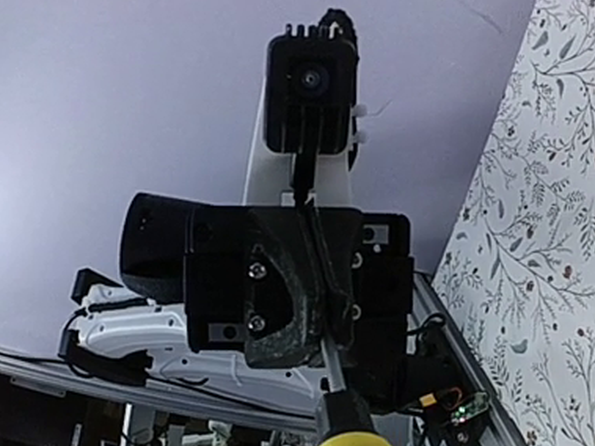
Check whether the distance from the camera to the spot at (x=416, y=269) exceeds 400 mm. (Y/N) Answer: Y
Camera-to-spot at (x=69, y=214) range? Report lengths in millimetres. Answer: 707
Please tell me the depth of the spot at (x=247, y=324) as seen from the camera. Report lengths in millimetres. Answer: 212
Depth estimate for the spot at (x=330, y=179), please. Report lengths in millimetres. Answer: 240
Which is farther out, the spot at (x=554, y=409) or the spot at (x=226, y=393)? Answer: spot at (x=226, y=393)
What's the depth of the spot at (x=363, y=181) in this frame? Report lengths in millimetres. Answer: 724
Tell me how far it is between the spot at (x=416, y=269) and the spot at (x=330, y=179). Report lengths in millimetres. Answer: 567
Distance from the spot at (x=554, y=409) to the spot at (x=226, y=393)? Report lengths in millimetres. Answer: 549
